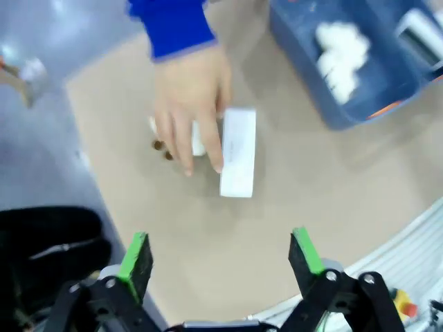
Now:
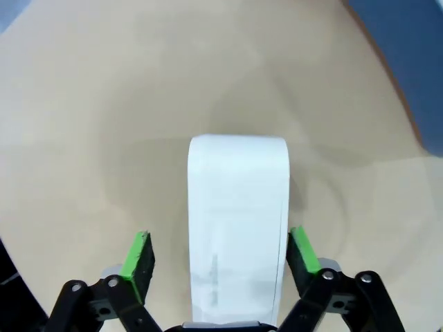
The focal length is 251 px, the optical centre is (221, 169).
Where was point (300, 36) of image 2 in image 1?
[266, 80]
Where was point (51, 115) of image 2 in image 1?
[150, 104]
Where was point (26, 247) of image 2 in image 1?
[113, 175]
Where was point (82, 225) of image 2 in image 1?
[160, 157]
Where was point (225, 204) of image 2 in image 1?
[235, 126]
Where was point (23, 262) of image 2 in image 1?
[106, 186]
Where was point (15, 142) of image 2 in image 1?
[122, 115]
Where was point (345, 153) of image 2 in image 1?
[285, 128]
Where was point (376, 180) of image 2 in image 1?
[301, 140]
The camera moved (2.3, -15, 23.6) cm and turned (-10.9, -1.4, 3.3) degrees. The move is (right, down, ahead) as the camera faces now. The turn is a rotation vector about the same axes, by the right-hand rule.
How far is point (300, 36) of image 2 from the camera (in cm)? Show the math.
Same point in image 1: (266, 80)
Lens distortion: too large to triangulate
Estimated depth ≈ 16.9 cm
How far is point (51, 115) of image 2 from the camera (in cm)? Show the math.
Same point in image 1: (150, 104)
Lens distortion: too large to triangulate
Estimated depth ≈ 19.0 cm
